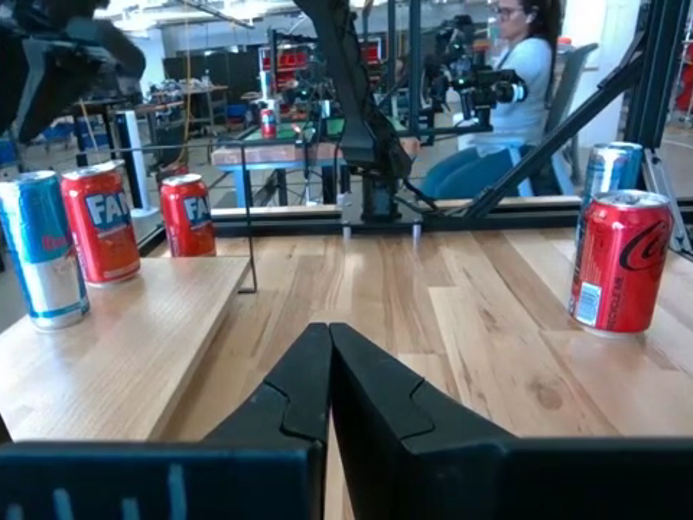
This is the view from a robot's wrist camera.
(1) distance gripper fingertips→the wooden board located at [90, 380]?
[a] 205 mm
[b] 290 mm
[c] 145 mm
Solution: b
